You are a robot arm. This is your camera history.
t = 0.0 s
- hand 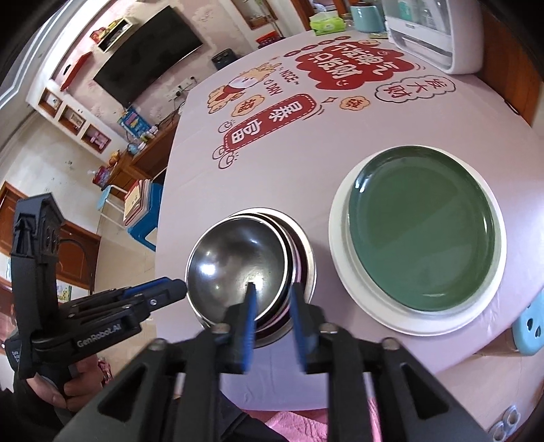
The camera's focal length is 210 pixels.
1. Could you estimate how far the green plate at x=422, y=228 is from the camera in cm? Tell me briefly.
Roughly 16.7 centimetres from the viewpoint.
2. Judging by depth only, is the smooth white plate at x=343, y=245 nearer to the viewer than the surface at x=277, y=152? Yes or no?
yes
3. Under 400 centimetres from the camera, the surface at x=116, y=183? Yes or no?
yes
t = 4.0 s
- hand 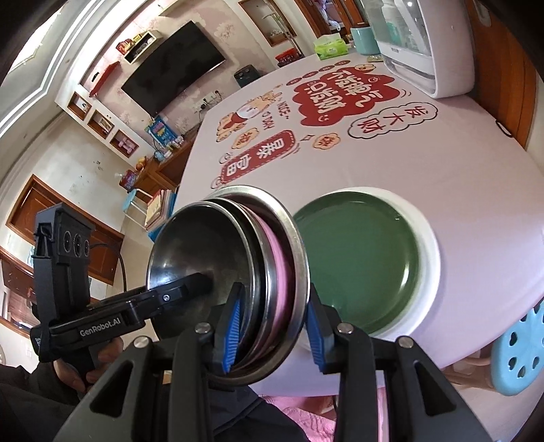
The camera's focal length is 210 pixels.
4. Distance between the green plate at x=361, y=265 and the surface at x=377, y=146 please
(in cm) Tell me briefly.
Roughly 22.9 centimetres.
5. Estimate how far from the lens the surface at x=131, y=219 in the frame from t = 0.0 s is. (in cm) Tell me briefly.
94.9 centimetres or so.
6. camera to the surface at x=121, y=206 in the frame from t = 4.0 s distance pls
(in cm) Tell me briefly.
Approximately 299.4 centimetres.
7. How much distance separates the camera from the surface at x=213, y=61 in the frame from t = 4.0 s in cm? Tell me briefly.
Around 148.3 centimetres.
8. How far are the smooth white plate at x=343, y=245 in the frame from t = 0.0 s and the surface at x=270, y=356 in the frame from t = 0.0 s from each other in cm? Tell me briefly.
Just about 15.1 centimetres.
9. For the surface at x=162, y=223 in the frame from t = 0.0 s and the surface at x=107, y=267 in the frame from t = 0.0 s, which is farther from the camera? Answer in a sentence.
That's the surface at x=107, y=267 in the frame from t = 0.0 s.
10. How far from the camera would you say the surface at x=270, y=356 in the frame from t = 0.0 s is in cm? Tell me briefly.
21.2 centimetres or so.
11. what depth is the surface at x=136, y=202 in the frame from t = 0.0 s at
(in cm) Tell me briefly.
Estimated at 92.2 centimetres.
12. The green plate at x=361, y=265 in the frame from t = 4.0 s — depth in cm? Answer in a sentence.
The camera is 22.0 centimetres from the green plate at x=361, y=265 in the frame from t = 4.0 s.
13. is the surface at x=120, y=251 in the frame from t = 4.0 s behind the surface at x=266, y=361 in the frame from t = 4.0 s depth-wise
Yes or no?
yes
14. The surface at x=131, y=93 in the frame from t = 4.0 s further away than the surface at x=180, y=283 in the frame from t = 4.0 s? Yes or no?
yes
